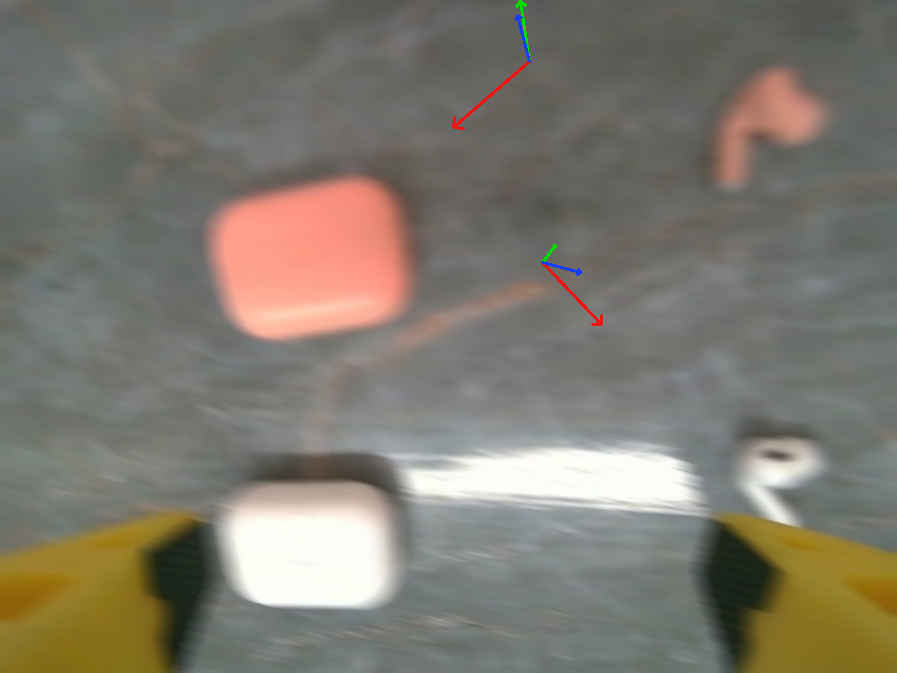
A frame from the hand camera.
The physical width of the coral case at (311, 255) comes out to 5.9 cm.
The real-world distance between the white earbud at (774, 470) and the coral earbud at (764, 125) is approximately 10.2 cm.
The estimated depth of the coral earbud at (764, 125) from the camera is 15.0 cm.
